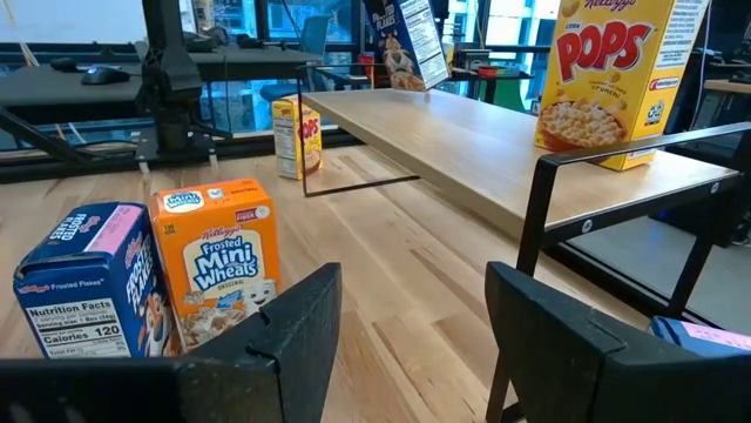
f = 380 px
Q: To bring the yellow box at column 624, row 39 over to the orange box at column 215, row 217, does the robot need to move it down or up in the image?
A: Down.
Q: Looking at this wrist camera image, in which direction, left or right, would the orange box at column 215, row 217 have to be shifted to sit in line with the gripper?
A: Right.
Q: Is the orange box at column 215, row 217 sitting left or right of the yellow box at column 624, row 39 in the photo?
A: Left.
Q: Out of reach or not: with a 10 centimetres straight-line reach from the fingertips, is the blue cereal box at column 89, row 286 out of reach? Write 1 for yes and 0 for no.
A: 1
